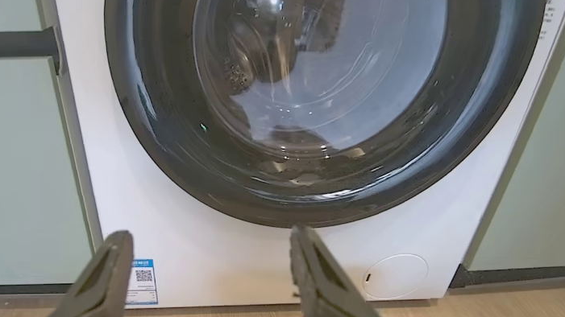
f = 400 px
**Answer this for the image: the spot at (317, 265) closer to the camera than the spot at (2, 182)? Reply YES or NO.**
YES

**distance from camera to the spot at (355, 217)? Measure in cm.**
57

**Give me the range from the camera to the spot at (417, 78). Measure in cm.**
53

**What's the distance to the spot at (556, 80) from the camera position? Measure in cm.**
59

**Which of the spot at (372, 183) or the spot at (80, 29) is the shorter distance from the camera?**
spot at (80, 29)

